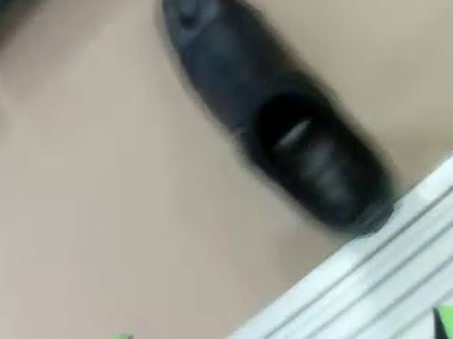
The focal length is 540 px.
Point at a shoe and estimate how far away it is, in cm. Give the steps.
Pixel: (284, 121)
Endpoints: (234, 136), (310, 75)
Size in the image = sqrt((310 - 234)^2 + (136 - 75)^2) = 97 px
Physical size ≈ 6.8 cm
Distance from the camera = focal length * physical size / size in the image = 540 * 6.8 / 97 = 37.9 cm
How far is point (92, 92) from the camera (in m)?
0.49
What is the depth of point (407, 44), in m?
0.44
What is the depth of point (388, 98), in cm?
44.3
